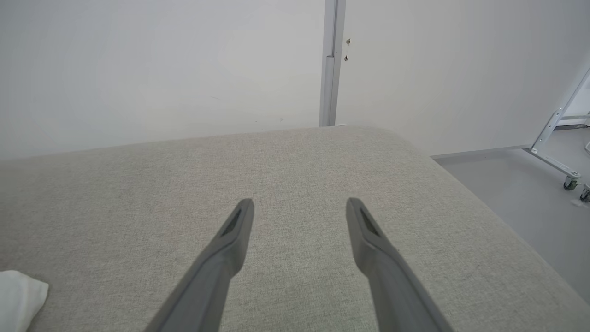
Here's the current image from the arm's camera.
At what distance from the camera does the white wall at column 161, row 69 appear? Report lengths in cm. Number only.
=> 46.8
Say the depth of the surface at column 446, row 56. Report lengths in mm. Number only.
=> 657
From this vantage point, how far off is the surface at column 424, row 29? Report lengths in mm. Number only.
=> 599
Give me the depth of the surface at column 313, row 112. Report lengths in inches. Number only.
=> 23.5
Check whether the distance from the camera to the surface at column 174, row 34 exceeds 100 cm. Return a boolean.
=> false
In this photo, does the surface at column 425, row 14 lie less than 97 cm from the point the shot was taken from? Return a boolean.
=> true
